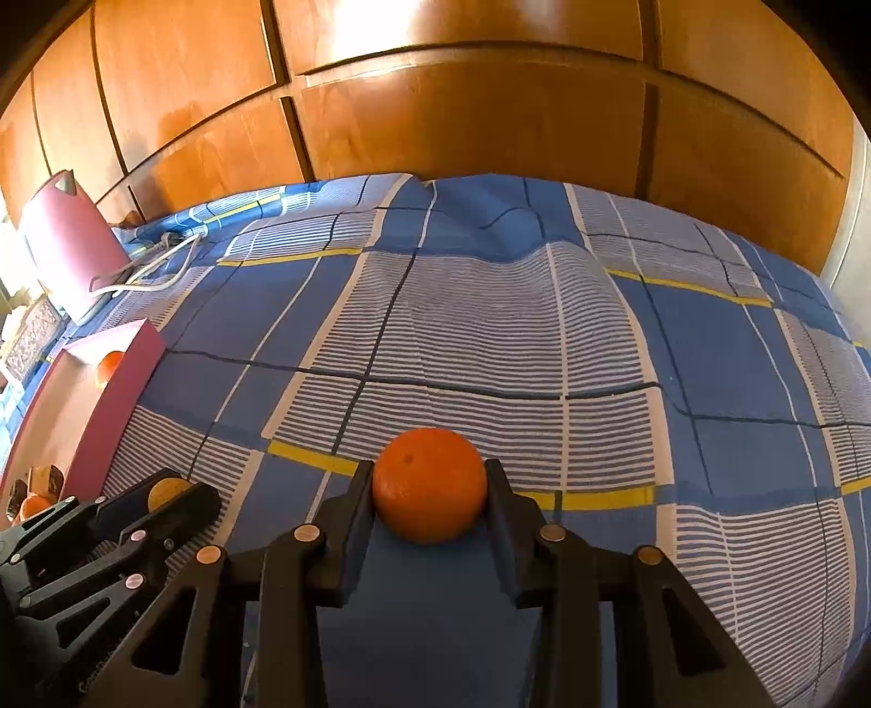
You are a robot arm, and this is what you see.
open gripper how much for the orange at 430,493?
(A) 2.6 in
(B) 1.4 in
B
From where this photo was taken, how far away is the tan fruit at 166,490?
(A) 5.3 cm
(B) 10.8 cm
B
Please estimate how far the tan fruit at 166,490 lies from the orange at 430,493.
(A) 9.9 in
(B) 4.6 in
B
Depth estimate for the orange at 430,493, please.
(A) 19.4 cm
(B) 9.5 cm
B
